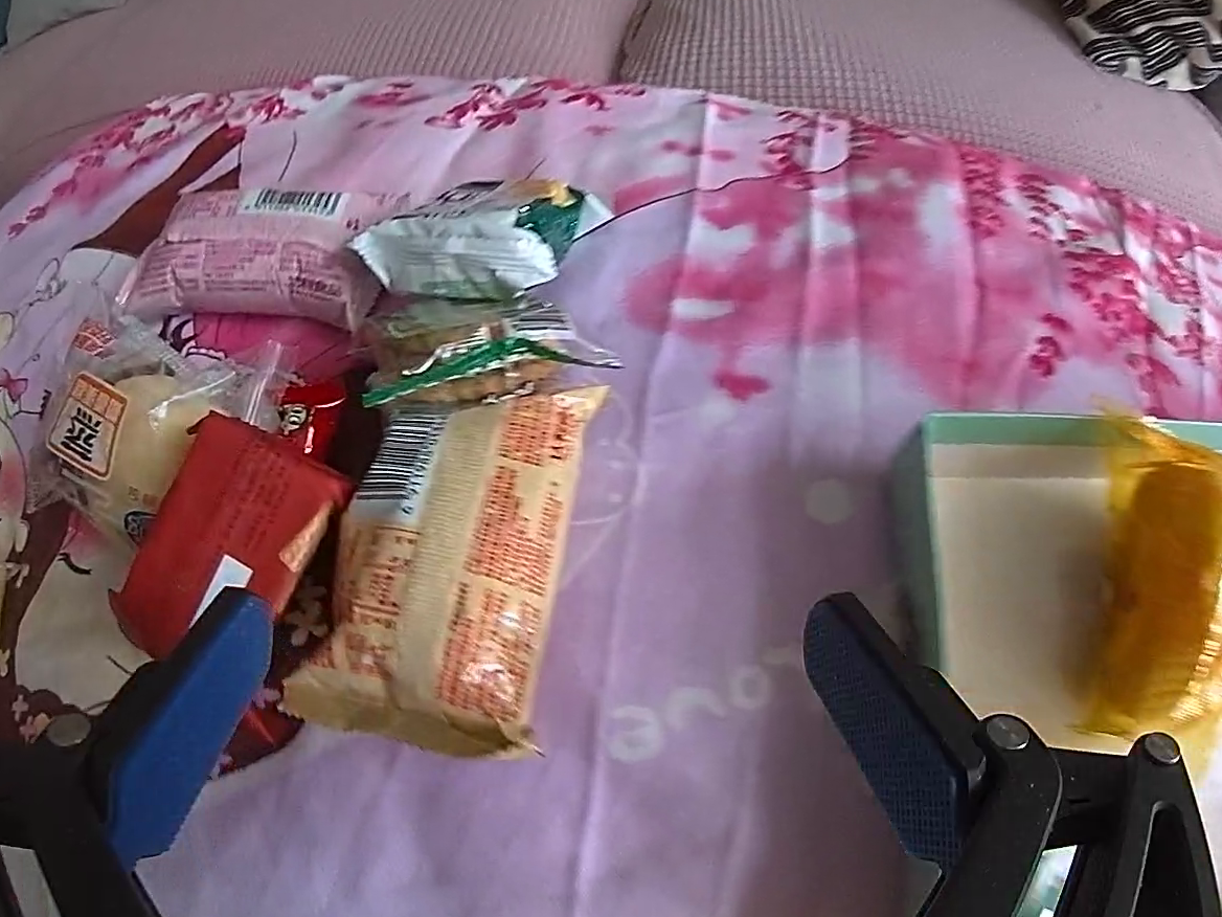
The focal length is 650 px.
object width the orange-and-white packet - 2.1 inches.
